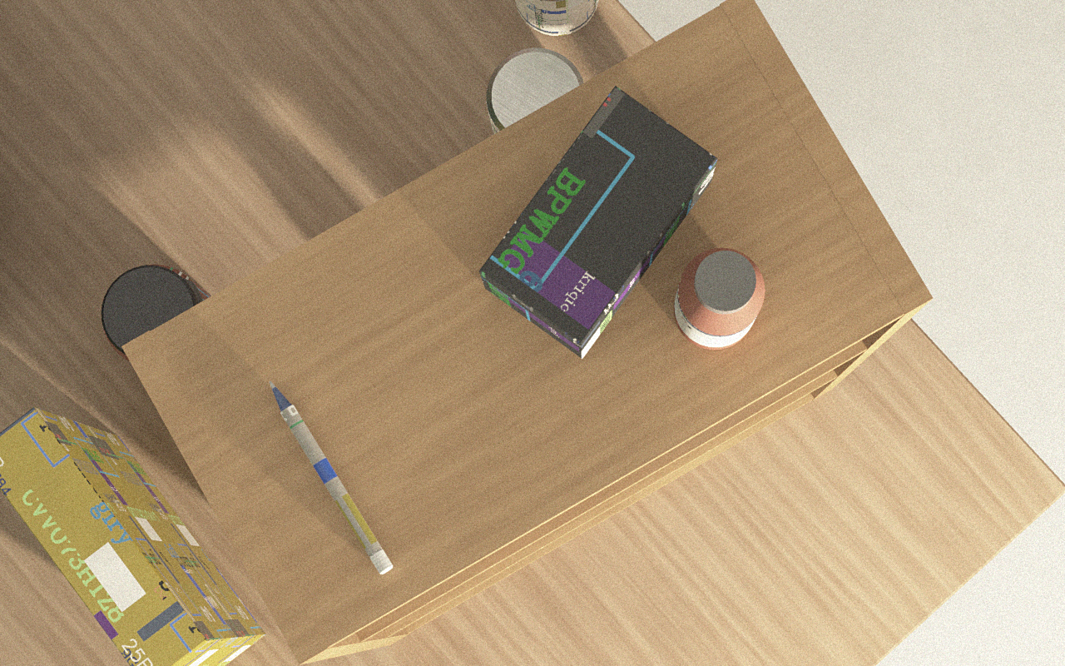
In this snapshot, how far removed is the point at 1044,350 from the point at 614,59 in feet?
2.817

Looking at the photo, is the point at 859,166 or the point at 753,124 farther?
the point at 859,166

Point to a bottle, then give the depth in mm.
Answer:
(718, 298), 1216 mm

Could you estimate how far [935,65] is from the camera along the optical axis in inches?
104.61

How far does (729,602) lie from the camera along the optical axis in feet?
6.231

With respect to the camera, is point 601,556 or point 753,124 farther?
point 601,556

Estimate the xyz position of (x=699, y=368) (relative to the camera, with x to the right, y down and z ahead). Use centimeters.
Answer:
(9.0, 1.9, 133.5)

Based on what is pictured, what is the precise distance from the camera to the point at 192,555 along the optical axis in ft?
6.019

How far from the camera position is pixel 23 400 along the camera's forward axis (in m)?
1.930

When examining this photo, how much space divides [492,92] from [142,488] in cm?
39.2

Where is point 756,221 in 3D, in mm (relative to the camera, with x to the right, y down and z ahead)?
(121, -60, 1342)

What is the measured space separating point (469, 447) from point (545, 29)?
666mm

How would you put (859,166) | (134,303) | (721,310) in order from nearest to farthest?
(721,310)
(134,303)
(859,166)

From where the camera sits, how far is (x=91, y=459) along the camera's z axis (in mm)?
1707

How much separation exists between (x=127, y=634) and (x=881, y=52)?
4.334 ft

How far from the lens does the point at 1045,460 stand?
2.609 metres

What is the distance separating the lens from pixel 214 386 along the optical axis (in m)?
1.340

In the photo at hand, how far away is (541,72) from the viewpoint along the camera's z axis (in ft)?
6.021
